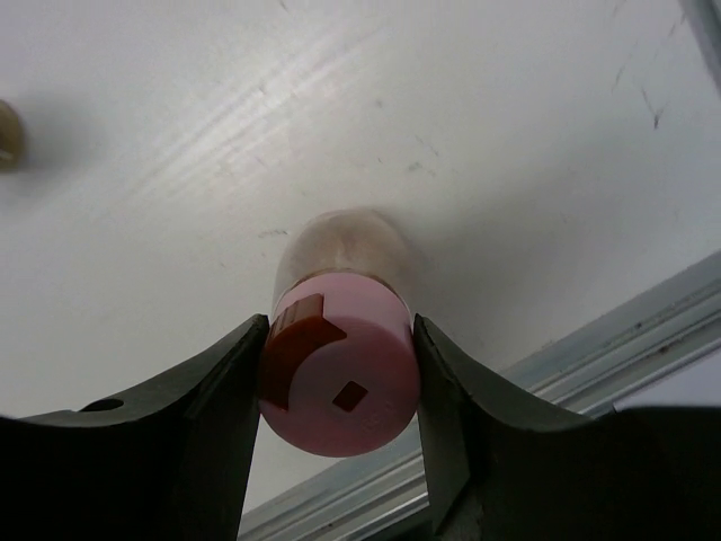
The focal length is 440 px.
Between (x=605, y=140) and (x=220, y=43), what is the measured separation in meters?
0.20

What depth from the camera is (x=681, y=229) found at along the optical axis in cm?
23.2

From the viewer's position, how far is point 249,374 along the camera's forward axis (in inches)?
4.79

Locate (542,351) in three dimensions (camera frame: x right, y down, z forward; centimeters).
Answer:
(10.4, 4.2, 25.1)

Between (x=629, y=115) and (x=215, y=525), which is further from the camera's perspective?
(x=629, y=115)

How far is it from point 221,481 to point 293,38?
19.6 centimetres

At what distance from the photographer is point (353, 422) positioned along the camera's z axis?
0.12 metres

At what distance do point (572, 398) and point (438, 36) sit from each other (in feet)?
0.69

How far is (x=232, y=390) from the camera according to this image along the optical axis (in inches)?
4.22

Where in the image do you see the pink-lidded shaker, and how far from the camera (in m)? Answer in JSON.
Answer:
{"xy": [337, 389], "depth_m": 0.118}

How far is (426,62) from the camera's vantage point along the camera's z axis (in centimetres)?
21.2

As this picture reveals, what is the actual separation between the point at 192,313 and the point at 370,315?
0.17 meters

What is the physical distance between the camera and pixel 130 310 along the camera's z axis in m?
0.25

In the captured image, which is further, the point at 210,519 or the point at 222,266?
the point at 222,266

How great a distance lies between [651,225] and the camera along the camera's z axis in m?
0.23

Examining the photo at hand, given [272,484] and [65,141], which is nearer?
[65,141]

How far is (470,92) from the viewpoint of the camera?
0.22 m

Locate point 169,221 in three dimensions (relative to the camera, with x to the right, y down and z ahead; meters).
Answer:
(-0.103, -0.030, 0.236)
